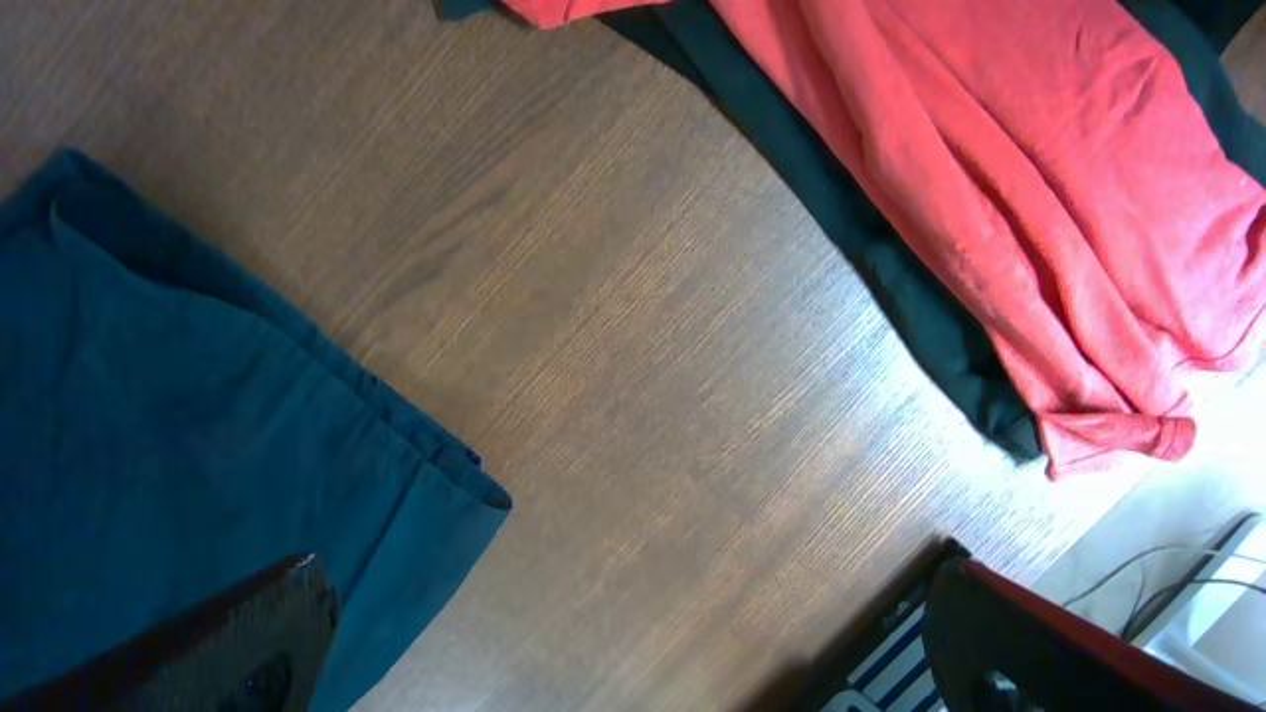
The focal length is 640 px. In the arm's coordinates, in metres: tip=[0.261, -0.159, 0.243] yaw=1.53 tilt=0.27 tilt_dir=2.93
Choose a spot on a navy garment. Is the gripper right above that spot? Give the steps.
Navy garment: at (212, 451)
Where the gripper would land: (607, 341)
Error right in the picture ~ -0.214 m
Error up in the picture ~ -0.059 m
Picture right, in the arm's axes = (cos(yaw), sin(yaw)) = (cos(1.53), sin(1.53)) = (0.041, 0.999)
Picture up, in the arm's axes = (-sin(yaw), cos(yaw)) = (-0.999, 0.041)
Move = error right * picture right + error up * picture up = -0.214 * (0.041, 0.999) + (-0.059) * (-0.999, 0.041) = (0.050, -0.216) m
New position = tip + move = (0.261, -0.159) + (0.050, -0.216) = (0.311, -0.375) m
Distance to move = sqrt(0.050**2 + (-0.216)**2) = 0.222 m
Lined up (within 0.02 m)? 0.222 >= 0.02, so no
